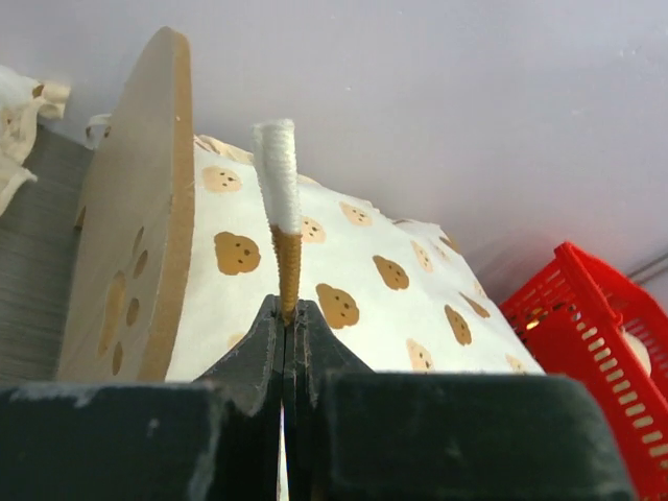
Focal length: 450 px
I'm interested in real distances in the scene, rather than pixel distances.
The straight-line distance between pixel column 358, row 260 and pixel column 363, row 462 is 35.4 centimetres.
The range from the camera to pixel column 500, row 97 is 60.2 centimetres.
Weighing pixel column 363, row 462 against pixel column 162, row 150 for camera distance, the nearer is pixel column 363, row 462.
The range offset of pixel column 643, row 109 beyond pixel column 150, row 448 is 61.9 centimetres.
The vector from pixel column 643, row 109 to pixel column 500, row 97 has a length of 21.5 centimetres.
